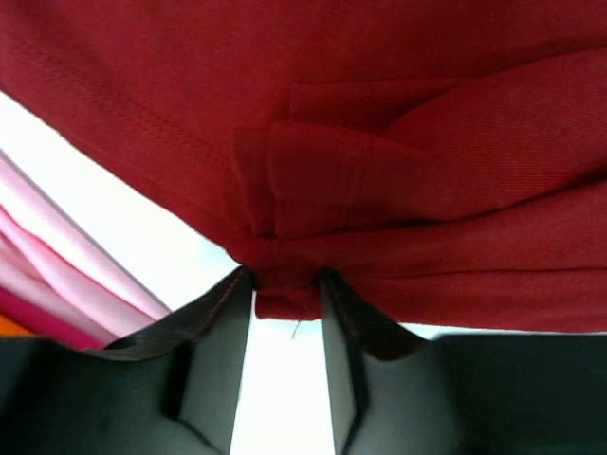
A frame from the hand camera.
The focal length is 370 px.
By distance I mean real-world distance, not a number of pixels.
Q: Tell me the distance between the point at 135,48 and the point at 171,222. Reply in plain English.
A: Close to 0.067 m.
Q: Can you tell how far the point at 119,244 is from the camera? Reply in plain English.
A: Looks like 0.170 m.
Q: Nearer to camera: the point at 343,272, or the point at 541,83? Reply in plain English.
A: The point at 541,83, by the look of it.
